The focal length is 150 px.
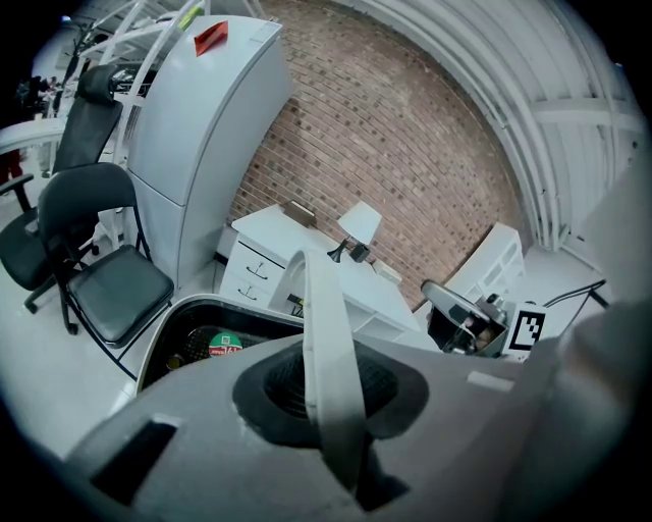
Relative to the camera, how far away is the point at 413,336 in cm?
143.7

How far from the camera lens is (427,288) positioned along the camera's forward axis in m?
0.194

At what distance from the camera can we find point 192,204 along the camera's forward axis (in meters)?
0.595

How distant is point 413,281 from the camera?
1471 millimetres

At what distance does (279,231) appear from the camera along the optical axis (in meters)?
0.792

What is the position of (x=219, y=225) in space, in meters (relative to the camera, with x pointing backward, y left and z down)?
(-1.059, 0.838, -0.252)

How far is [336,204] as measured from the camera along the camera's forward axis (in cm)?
113.1

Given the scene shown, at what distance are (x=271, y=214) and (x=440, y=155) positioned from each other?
4.478 ft

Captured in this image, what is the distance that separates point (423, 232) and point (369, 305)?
3.031ft

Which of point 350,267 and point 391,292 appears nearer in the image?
point 350,267

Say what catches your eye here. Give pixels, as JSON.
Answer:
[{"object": "white handle strip", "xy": [324, 307]}, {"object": "container", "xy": [168, 321]}]

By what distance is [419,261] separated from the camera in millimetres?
1362

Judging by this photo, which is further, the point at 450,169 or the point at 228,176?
the point at 450,169

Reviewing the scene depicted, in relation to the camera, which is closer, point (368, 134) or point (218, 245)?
point (368, 134)

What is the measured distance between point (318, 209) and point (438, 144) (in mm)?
1112

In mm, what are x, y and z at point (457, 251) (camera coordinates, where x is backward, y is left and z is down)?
(-1310, -1366, -67)

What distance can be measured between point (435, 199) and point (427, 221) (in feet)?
0.670

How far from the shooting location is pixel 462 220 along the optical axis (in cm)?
116.4
